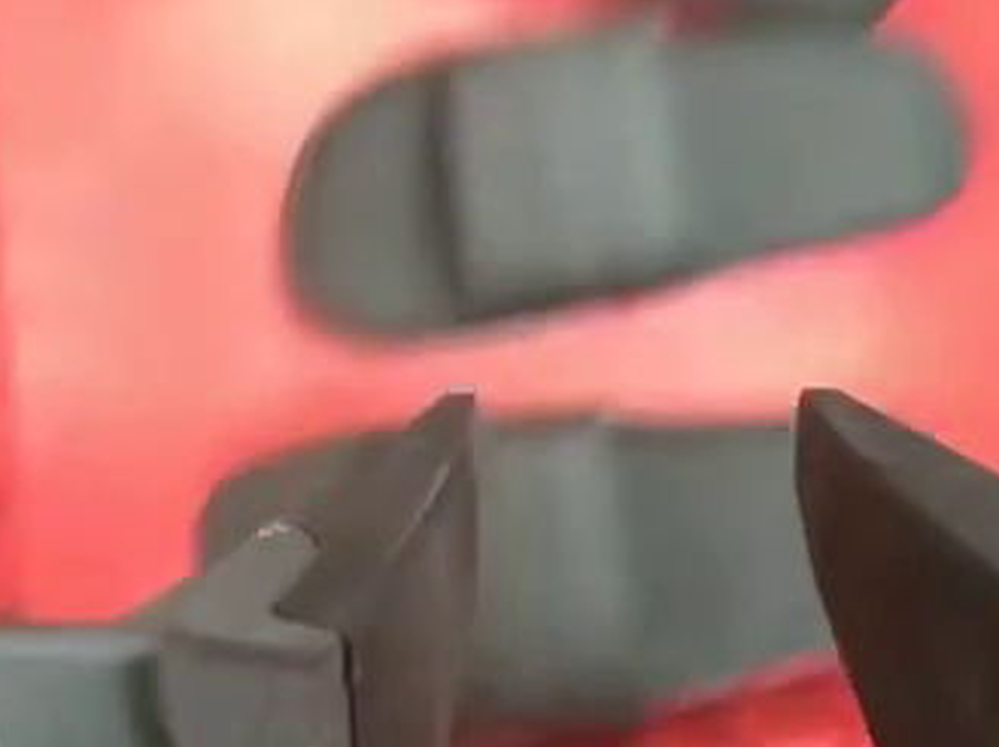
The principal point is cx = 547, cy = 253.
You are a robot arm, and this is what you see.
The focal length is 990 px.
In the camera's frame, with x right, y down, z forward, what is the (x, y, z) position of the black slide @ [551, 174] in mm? (0, -24, 286)
